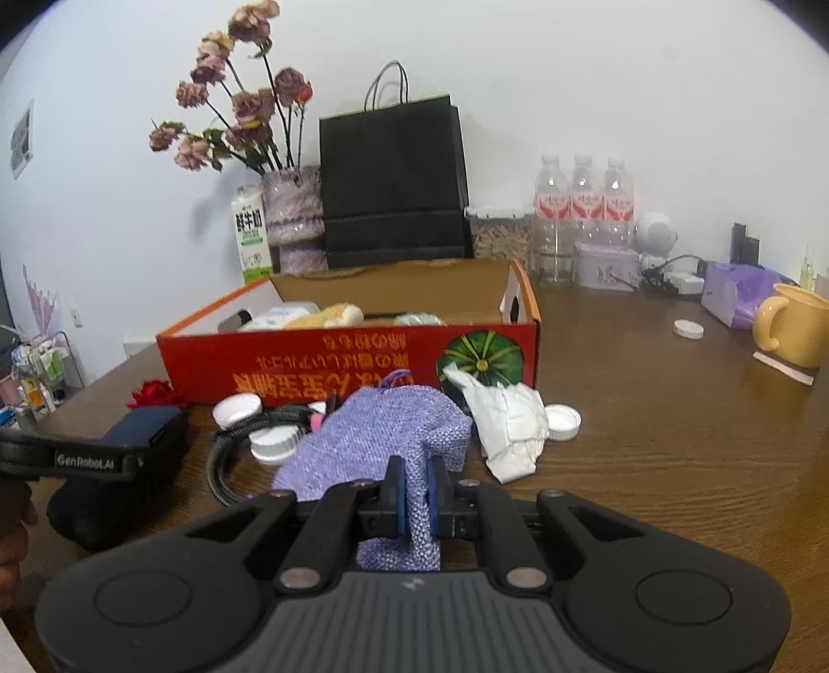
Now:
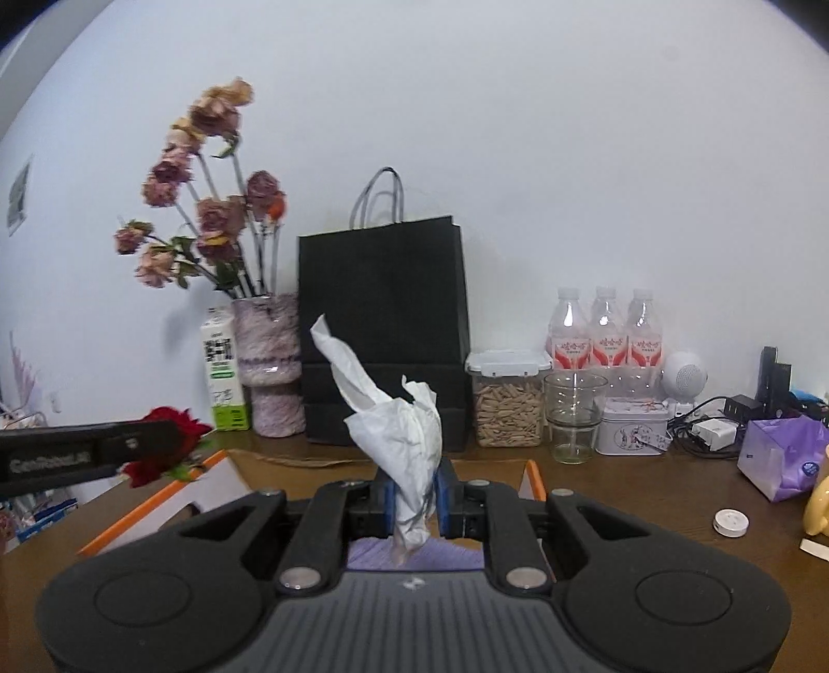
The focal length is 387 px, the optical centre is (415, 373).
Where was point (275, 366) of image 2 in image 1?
[302, 224]
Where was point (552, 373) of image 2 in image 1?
[537, 219]
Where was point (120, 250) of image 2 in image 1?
[155, 147]
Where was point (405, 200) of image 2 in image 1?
[409, 87]
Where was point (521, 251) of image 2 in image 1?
[510, 126]
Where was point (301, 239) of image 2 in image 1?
[322, 122]
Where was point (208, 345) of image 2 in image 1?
[239, 217]
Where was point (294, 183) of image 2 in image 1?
[310, 79]
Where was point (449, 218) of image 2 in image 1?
[448, 98]
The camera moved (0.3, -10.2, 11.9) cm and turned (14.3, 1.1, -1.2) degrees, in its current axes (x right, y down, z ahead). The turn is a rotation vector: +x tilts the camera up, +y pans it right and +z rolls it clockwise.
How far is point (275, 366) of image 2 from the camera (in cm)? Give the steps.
Match in image 1: (302, 224)
Lens distortion: too large to triangulate
Estimated depth ≈ 60.6 cm
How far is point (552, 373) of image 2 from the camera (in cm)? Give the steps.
Match in image 1: (537, 219)
Lens distortion: too large to triangulate
Estimated depth ≈ 52.6 cm
